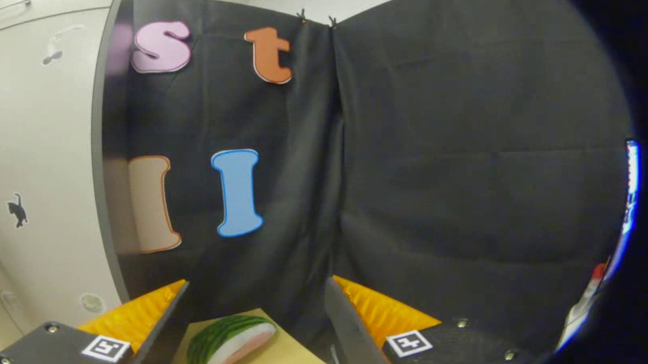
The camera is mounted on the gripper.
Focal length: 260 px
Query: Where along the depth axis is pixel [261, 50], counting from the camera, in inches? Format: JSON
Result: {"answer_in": 28.9}
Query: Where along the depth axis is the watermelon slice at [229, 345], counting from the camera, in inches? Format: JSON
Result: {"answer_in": 17.6}
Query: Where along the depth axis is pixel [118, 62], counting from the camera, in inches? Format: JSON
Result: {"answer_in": 12.6}
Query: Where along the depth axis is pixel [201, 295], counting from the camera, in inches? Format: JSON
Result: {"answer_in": 27.0}
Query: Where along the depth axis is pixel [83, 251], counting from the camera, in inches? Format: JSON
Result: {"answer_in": 8.3}
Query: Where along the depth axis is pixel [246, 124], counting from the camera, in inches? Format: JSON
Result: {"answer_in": 28.6}
